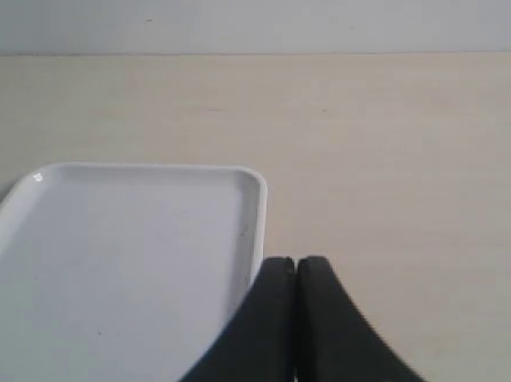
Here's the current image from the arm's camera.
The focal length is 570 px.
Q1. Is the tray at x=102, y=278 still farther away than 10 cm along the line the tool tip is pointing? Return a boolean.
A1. True

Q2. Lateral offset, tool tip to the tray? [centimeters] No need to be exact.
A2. Left by 12 cm.

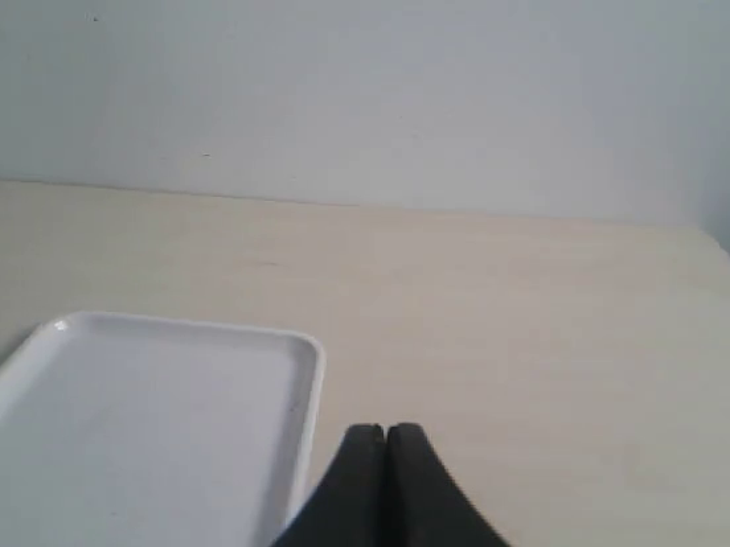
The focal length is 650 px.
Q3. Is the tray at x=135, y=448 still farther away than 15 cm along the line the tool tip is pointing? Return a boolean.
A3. True

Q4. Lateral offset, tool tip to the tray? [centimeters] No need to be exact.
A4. Left by 14 cm.

